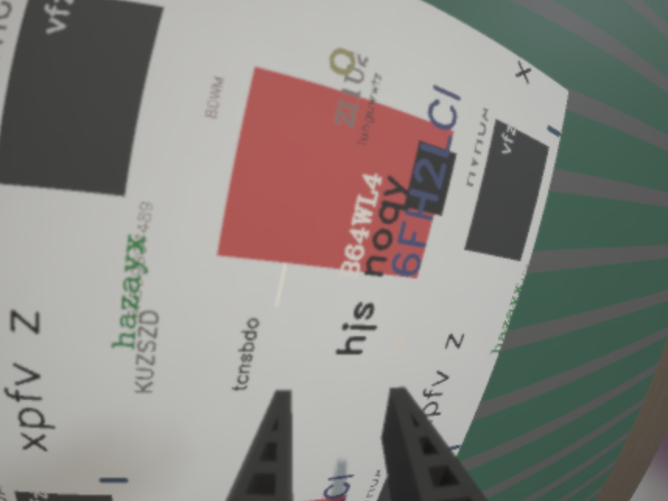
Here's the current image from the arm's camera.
1. Forward distance along the tool axis, fingertips to the sheet of paper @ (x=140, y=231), in cm? A rough figure will do. Tell me briefly.
Something like 2 cm.
2. Is the sheet of paper higher or lower than the gripper's aim point in the wrist camera, and by what distance, in cm? A rough figure will do. Tell me briefly.
You need 4 cm up.
3. lateral/vertical alignment correction for point (x=209, y=262)
Report lengths in cm. A rough figure will do. Tell me briefly.
Translate 3 cm left and 3 cm up.
4. Give the lateral move that would center the gripper on the sheet of paper. Report lengths in cm. A rough figure will do. Tell me briefly.
Maybe 5 cm left.
